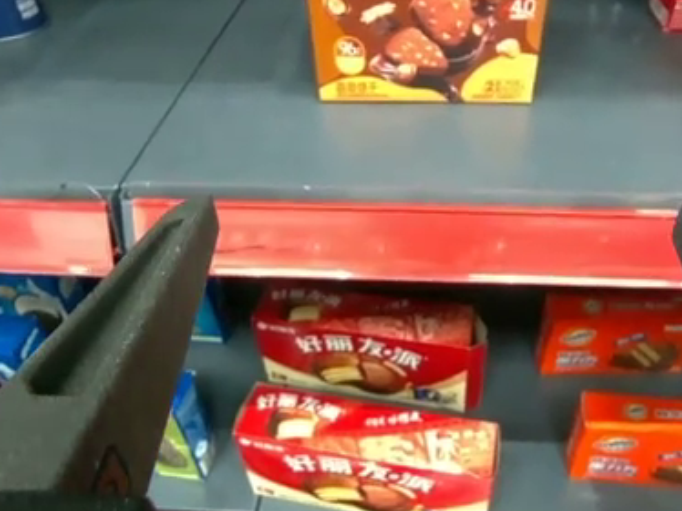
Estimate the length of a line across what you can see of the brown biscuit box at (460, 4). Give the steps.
Real span ≈ 13.2 cm
Edge pixels: (309, 4), (546, 4)
Span in pixels = 546 - 309 = 237 px
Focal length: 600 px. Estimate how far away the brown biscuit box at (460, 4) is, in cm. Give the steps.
Distance from the camera = focal length × real span / span in pixels = 600 × 13.2 / 237 = 33.4 cm
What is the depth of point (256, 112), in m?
0.37
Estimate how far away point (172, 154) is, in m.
0.34
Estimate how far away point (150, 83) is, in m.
0.40
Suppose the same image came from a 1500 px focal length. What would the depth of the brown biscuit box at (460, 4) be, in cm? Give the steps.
Distance from the camera = focal length × real span / span in pixels = 1500 × 13.2 / 237 = 83.5 cm
